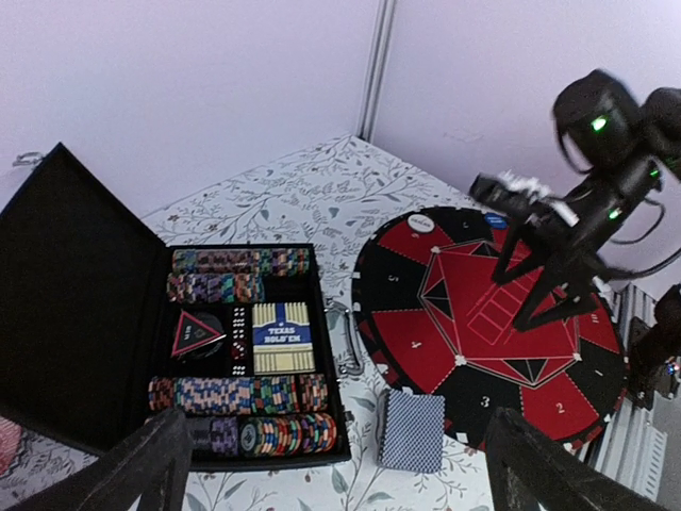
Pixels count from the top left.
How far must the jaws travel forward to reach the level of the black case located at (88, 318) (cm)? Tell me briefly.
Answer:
Still 17.8cm.
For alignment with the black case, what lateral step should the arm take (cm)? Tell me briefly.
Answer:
For the black case: 24.9cm to the left.
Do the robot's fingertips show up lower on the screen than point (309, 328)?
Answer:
Yes.
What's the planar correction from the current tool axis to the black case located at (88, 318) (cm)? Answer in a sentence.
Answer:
Shift 24.9cm to the left and 10.3cm down.
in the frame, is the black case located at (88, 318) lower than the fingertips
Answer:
No.
